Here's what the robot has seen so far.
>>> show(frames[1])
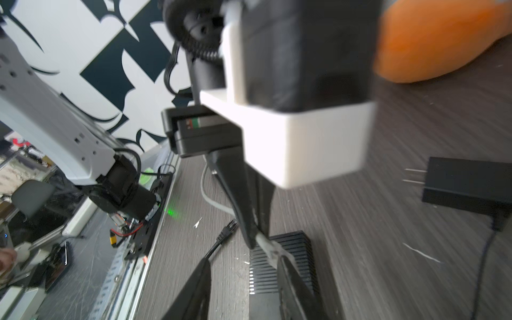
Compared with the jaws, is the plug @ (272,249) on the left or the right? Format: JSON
{"answer": "right"}
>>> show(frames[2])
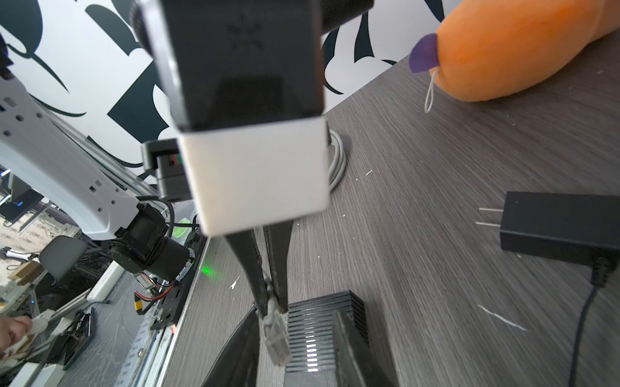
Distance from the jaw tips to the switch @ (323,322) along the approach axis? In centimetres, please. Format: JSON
{"answer_cm": 5.5}
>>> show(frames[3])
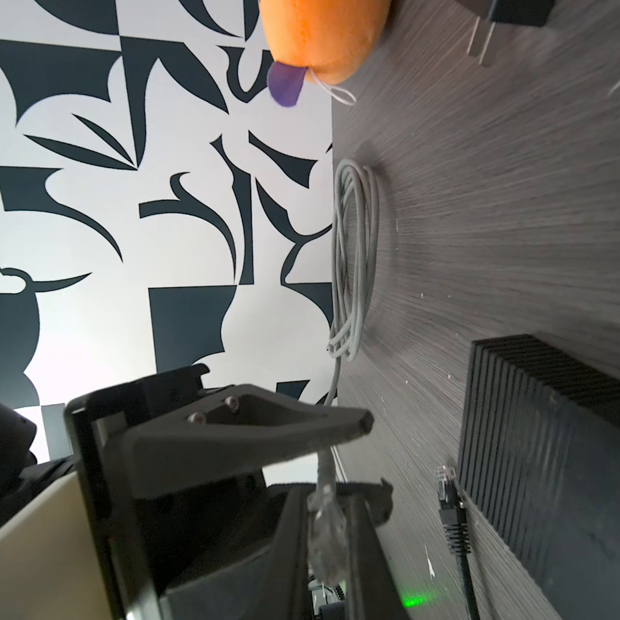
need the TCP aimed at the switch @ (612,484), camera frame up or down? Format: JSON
{"answer": "up"}
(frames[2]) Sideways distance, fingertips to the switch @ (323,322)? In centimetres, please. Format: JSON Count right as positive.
{"right_cm": 2.3}
